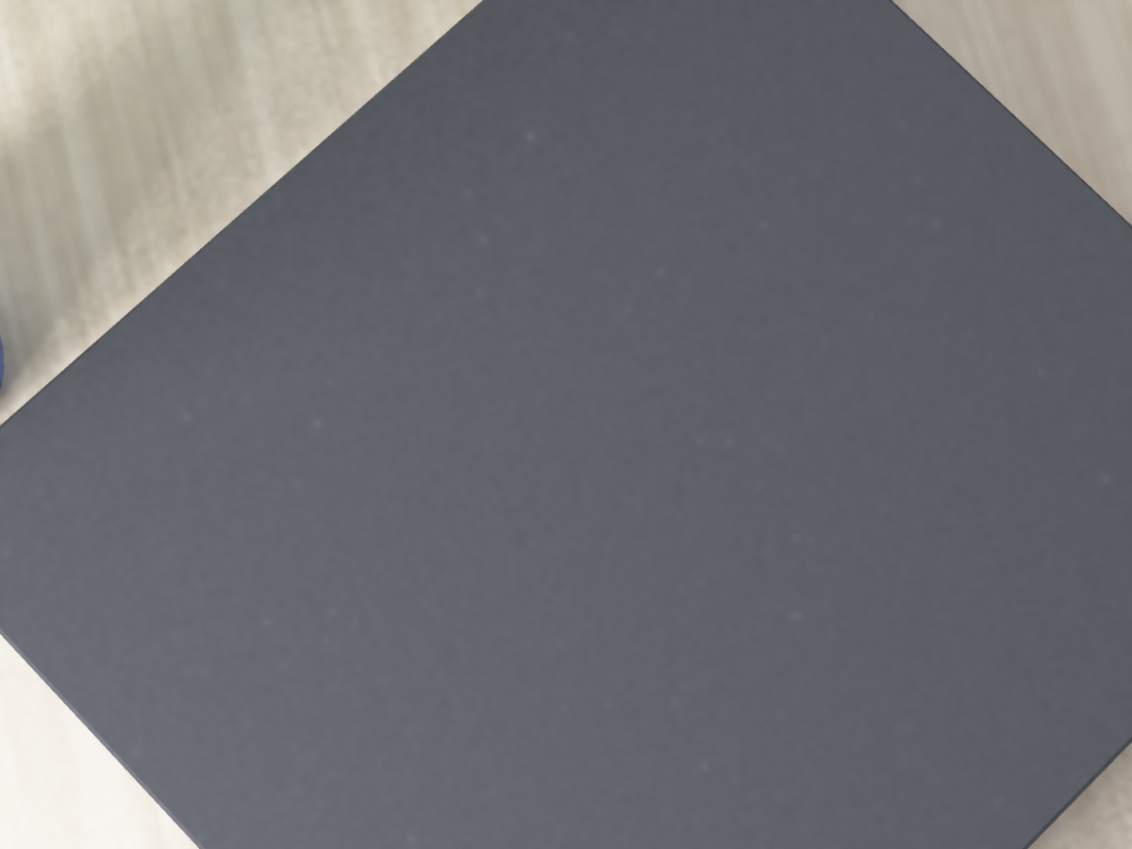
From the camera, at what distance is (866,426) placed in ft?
1.644

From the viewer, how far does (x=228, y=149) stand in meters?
0.572

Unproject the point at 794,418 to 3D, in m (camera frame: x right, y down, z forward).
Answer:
(0.044, -0.001, 0.501)

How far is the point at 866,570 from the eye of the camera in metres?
0.494

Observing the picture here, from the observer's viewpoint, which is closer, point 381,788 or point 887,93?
point 381,788

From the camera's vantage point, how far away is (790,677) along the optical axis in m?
0.488

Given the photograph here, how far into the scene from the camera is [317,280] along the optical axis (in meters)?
0.506

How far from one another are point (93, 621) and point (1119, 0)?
0.880ft

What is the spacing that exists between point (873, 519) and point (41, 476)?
0.157m

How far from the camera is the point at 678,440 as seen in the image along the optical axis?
0.499 meters

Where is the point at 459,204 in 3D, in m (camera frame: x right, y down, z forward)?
(-0.021, -0.043, 0.510)

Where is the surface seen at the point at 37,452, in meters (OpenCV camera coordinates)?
(-0.100, 0.005, 0.496)

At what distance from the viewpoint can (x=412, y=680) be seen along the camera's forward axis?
1.596 feet

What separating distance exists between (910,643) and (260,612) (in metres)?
0.122

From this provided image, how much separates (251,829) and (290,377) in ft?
0.282

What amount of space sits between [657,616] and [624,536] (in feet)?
0.054

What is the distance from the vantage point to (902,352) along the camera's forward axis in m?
0.505

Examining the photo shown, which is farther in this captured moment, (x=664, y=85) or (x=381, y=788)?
(x=664, y=85)

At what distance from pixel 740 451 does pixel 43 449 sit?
0.132m

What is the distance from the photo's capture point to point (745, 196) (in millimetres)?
512
